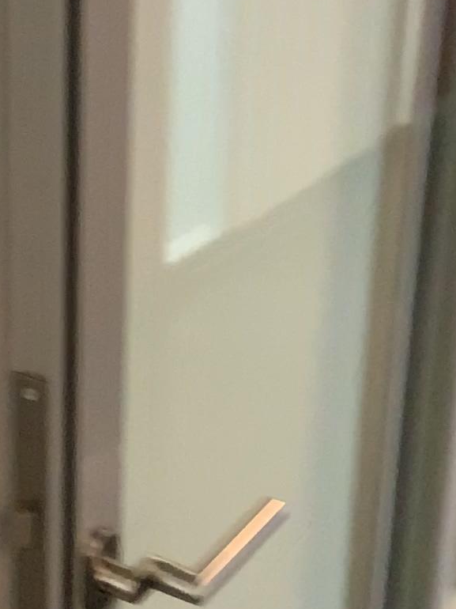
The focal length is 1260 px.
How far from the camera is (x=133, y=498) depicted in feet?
4.25

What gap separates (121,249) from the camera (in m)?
1.11

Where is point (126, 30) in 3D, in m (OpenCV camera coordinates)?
(-0.07, -0.19, 0.84)

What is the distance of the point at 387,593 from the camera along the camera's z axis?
6.23 ft

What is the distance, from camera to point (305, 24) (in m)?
1.33

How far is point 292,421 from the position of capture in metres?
1.56

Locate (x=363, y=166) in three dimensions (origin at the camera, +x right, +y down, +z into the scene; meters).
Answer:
(0.17, -0.17, 1.55)

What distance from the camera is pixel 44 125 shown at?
31.5 inches

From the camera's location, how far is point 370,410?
5.72 feet

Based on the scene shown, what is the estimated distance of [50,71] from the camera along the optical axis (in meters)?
0.79

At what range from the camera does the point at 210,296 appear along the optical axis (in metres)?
1.31
